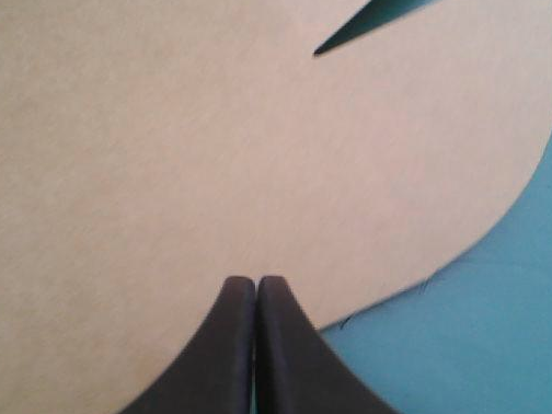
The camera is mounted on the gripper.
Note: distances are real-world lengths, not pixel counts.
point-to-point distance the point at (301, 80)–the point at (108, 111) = 7 centimeters
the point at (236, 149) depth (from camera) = 20 centimeters
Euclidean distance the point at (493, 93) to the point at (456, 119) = 2 centimeters
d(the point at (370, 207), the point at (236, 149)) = 5 centimeters
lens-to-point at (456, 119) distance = 21 centimeters
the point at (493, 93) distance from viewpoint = 21 centimeters
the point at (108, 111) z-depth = 20 centimeters
